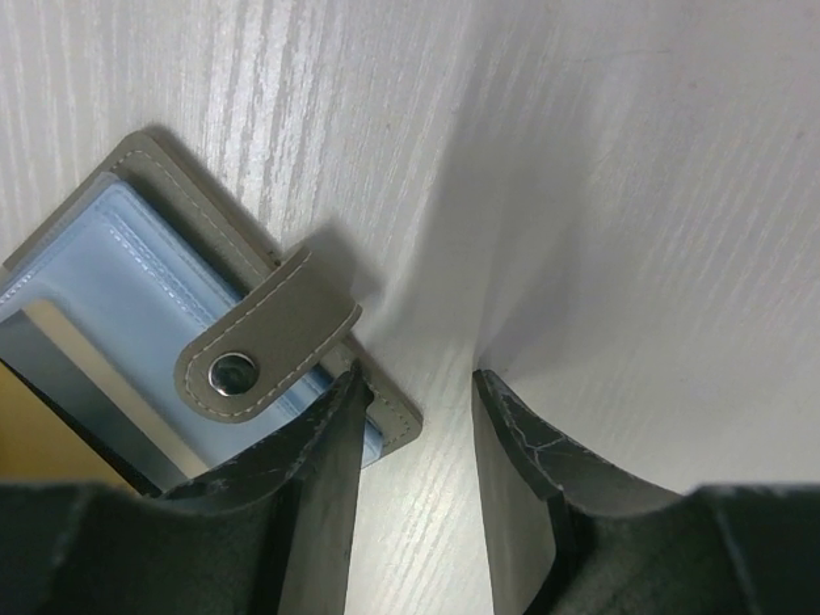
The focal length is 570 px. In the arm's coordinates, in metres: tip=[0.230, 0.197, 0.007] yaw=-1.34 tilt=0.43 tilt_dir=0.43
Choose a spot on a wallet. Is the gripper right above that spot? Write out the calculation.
Wallet: pixel (176, 282)
Where the gripper would land: (417, 373)
Gap right in the image ~ -0.057 m
Gap up in the image ~ 0.029 m
Image right, in the arm's axes = (cos(yaw), sin(yaw)) = (cos(-1.34), sin(-1.34)) = (0.229, -0.973)
Image up, in the arm's axes = (-sin(yaw), cos(yaw)) = (0.973, 0.229)
Move = gap right * image right + gap up * image up = -0.057 * (0.229, -0.973) + 0.029 * (0.973, 0.229) = (0.015, 0.062) m
Goal = tip + move = (0.230, 0.197) + (0.015, 0.062) = (0.245, 0.259) m
Length of the move = sqrt(0.015**2 + 0.062**2) = 0.064 m
Lined up (within 0.02 m)? 0.064 >= 0.02, so no
